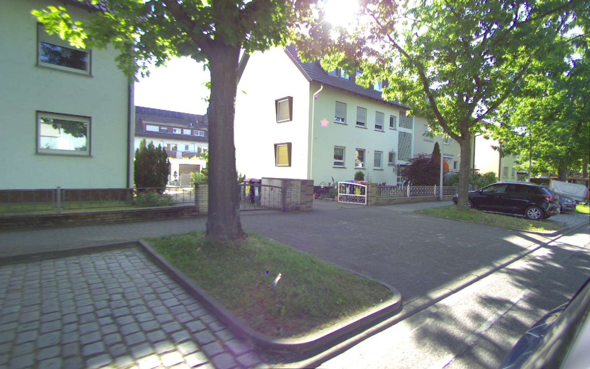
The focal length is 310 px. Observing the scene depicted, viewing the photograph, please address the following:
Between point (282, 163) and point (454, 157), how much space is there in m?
19.8

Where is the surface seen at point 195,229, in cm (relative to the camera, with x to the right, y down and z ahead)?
(-204, 99, 650)

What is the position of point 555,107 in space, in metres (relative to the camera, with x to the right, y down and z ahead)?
(19.18, -5.13, 22.11)

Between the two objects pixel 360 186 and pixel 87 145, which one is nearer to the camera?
pixel 87 145

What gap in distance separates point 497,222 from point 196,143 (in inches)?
2003

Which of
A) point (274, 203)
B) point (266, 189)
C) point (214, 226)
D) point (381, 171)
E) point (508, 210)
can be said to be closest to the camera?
point (214, 226)

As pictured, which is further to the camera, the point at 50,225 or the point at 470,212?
the point at 470,212

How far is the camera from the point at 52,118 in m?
10.7

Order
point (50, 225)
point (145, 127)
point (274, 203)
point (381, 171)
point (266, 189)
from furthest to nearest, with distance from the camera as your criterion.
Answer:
1. point (145, 127)
2. point (381, 171)
3. point (266, 189)
4. point (274, 203)
5. point (50, 225)

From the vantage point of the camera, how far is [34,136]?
10131mm

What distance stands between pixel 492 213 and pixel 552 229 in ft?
8.11

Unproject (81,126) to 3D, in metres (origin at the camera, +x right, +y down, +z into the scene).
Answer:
(-7.76, -1.94, 11.29)

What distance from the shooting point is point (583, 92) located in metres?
20.6

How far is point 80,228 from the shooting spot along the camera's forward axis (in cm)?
654

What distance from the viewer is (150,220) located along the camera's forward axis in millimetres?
7824

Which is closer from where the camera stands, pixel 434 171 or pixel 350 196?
pixel 350 196

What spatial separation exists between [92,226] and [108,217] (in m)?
0.54

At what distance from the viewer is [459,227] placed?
9.28 meters

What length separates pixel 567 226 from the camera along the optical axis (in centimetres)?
1031

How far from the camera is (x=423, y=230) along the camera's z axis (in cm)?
856

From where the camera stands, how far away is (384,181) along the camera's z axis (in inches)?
825

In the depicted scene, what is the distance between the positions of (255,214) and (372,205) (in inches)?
244

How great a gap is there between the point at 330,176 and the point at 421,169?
20.0ft
